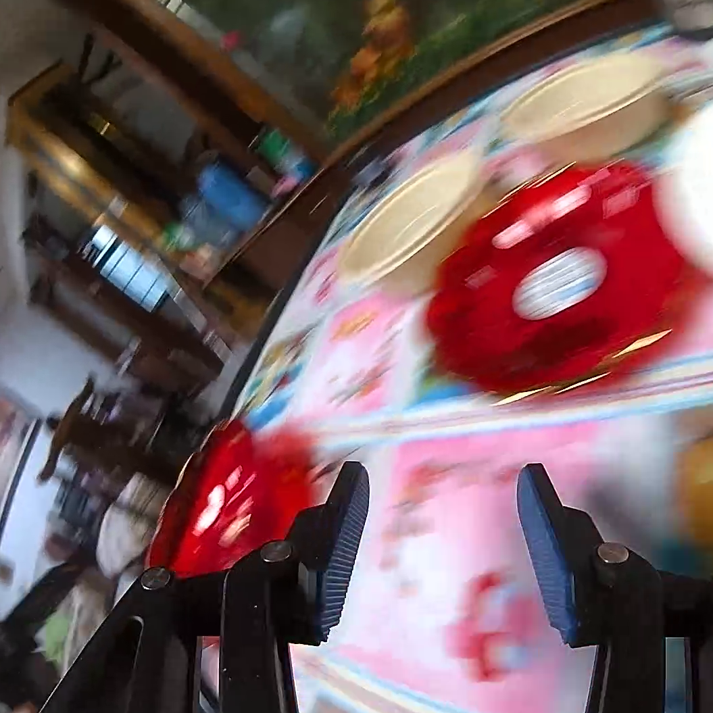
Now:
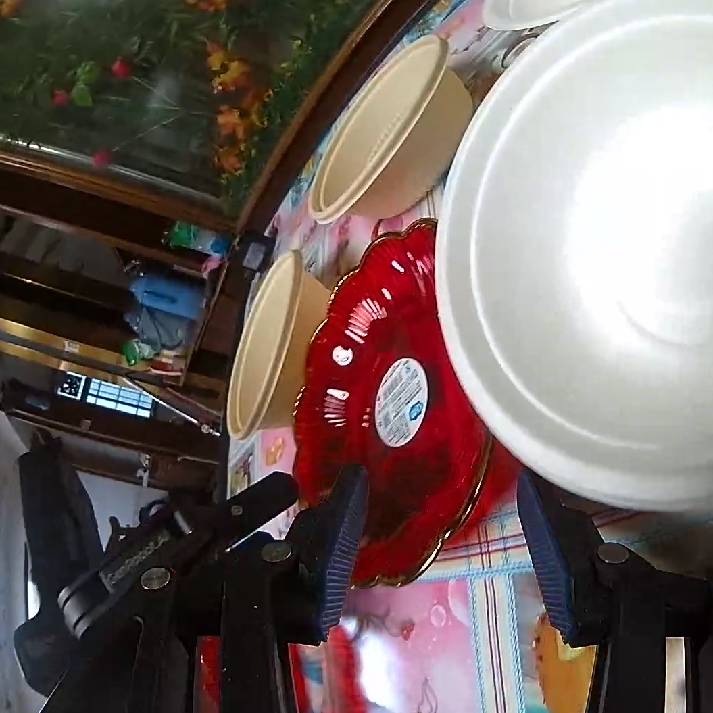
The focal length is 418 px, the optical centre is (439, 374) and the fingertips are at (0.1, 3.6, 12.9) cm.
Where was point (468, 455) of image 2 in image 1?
[637, 325]
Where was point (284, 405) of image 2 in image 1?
[420, 265]
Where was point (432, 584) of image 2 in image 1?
[554, 427]
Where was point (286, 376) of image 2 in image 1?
[436, 241]
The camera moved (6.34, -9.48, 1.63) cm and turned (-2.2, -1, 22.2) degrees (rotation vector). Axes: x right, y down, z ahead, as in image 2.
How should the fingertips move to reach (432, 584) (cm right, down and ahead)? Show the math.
In image 1: (554, 427)
Lens distortion: too large to triangulate
Depth by eye ~ 16.0 cm
Right of the camera ~ -0.3 cm
Down from the camera ~ 8.8 cm
From the fingertips = (right, down, depth) - fingertips = (-0.3, 8.8, 16.0) - (0.1, 3.6, 12.9) = (-0.4, 5.2, 3.1) cm
Would the fingertips close on that exact spot? no
